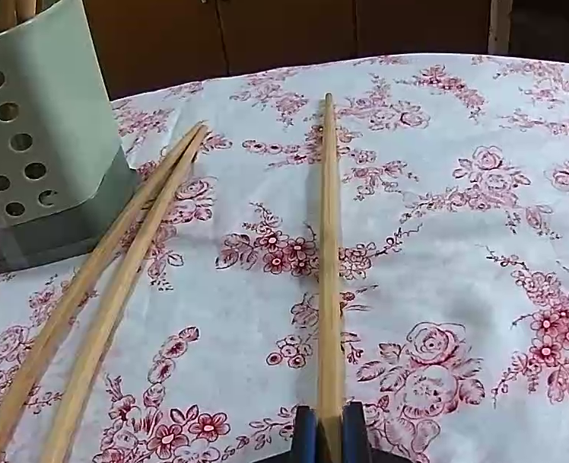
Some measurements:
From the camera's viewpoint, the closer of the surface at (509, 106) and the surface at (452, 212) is the surface at (452, 212).
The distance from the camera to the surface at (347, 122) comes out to ten inches.
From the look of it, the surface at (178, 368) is six inches from the camera.
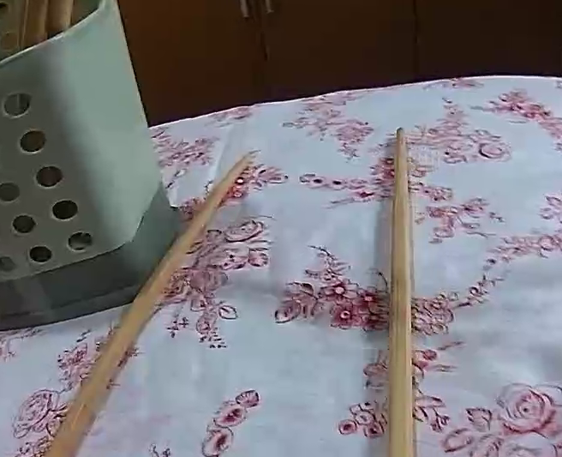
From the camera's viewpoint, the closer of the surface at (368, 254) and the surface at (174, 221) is the surface at (368, 254).
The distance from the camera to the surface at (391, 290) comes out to seven inches.
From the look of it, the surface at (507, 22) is forty-nine inches from the camera.
